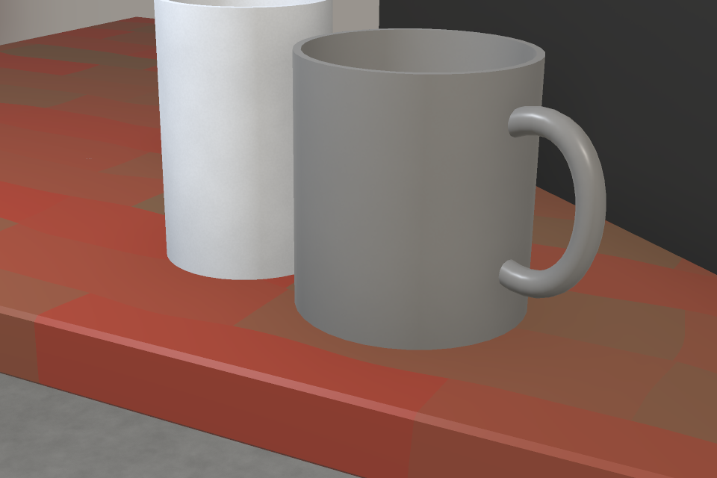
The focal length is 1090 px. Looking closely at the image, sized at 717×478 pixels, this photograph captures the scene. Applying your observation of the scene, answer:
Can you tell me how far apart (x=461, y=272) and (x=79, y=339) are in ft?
0.470

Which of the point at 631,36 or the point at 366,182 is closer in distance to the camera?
the point at 366,182

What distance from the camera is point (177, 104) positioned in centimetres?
43.4

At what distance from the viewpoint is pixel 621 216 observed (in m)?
0.514

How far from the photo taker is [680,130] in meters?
0.469

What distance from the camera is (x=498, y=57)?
1.400ft

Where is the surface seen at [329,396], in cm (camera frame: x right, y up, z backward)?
(-0.9, -5.2, -36.0)

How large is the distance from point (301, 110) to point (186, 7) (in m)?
0.069

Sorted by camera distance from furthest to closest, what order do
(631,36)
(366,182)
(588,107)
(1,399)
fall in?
(1,399) → (588,107) → (631,36) → (366,182)

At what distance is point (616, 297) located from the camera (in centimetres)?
43.7

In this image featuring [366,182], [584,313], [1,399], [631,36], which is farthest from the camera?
[1,399]

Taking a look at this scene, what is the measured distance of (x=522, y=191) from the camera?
0.389 m

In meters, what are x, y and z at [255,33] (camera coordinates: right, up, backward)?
(-0.039, 0.078, -0.415)

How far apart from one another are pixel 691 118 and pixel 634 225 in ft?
0.212

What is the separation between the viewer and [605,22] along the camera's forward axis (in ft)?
1.658

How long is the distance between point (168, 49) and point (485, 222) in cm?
14.6

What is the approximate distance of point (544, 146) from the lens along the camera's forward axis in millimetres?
564

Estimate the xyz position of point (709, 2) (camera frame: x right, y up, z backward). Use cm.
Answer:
(14.2, 9.6, -44.3)

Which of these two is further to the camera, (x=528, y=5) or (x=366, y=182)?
(x=528, y=5)

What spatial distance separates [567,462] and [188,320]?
0.513 ft

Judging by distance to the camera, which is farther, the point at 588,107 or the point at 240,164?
the point at 588,107

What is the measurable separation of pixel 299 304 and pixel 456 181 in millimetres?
86

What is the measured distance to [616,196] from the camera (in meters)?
0.515
